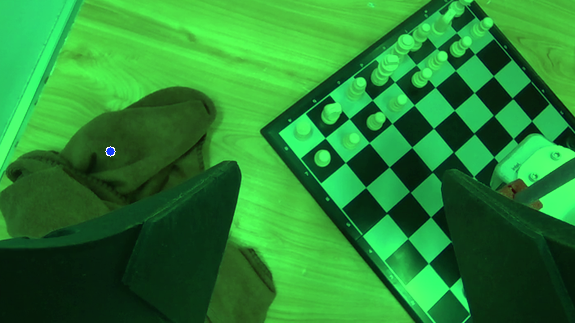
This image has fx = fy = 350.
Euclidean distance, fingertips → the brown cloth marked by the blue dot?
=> roughly 25.0 centimetres
